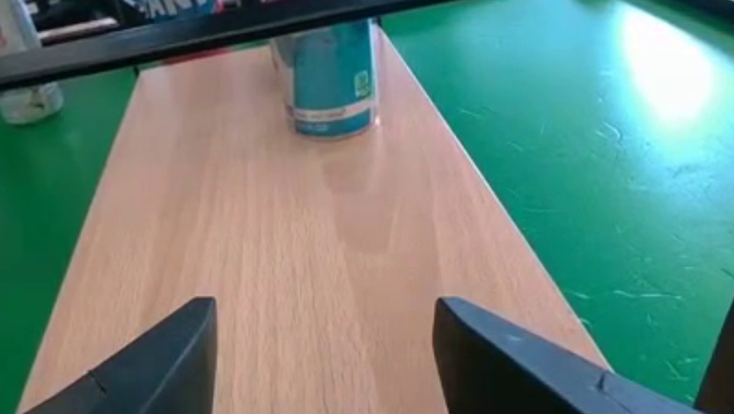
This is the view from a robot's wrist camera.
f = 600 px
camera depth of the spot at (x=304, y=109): 33.8 centimeters
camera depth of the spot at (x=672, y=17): 56.8 centimeters
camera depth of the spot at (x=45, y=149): 46.9 centimeters
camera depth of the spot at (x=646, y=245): 31.7 centimeters
